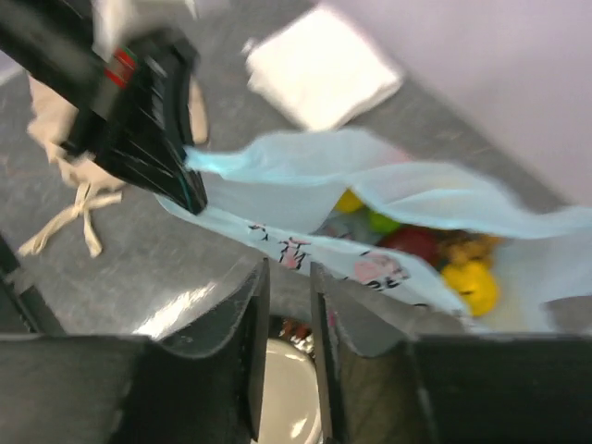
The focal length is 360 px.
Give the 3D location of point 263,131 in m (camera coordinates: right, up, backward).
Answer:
(-0.052, 0.154, -0.611)

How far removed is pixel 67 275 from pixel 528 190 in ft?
2.37

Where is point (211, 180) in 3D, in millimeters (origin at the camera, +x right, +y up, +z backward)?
(-74, 37, -322)

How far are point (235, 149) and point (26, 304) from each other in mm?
380

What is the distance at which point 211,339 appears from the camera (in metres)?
0.07

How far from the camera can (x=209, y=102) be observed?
2.066 feet

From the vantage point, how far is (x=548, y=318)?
0.51m

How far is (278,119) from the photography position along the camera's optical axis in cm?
61.9

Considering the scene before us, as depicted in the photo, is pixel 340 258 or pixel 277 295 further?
pixel 277 295

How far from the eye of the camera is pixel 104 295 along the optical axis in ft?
1.67

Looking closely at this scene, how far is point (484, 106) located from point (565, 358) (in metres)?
0.67

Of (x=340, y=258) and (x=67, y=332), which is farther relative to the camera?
(x=67, y=332)

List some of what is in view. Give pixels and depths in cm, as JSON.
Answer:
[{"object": "folded white cloth", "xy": [324, 65], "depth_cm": 60.4}]

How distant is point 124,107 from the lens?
0.22 m

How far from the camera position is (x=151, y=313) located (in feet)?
1.65

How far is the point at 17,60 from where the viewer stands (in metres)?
0.22

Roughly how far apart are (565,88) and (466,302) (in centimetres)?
31.9

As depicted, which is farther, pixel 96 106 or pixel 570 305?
pixel 570 305
